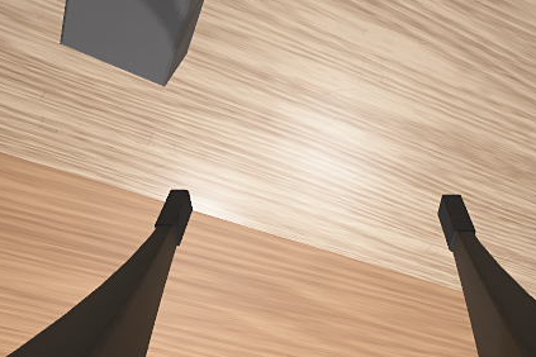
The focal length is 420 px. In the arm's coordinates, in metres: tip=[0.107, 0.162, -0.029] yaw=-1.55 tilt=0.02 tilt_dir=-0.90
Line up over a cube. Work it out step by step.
Cube: pixel (132, 1)
Spot straight below the gripper: (313, 93)
Offset right in the image ≈ -0.053 m
Offset up in the image ≈ 0.044 m
Image right, in the arm's axes = (cos(yaw), sin(yaw)) = (cos(-1.55), sin(-1.55)) = (0.021, -1.000)
Image up, in the arm's axes = (-sin(yaw), cos(yaw)) = (1.000, 0.021)
Move = offset right × image right + offset up × image up = -0.053 × (0.021, -1.000) + 0.044 × (1.000, 0.021) = (0.043, 0.054) m
Goal = tip + move = (0.107, 0.162) + (0.043, 0.054) = (0.150, 0.216) m
Distance to move = √(0.043² + 0.054²) = 0.069 m
Already lined up (within 0.02 m)? 0.069 ≥ 0.02, so no
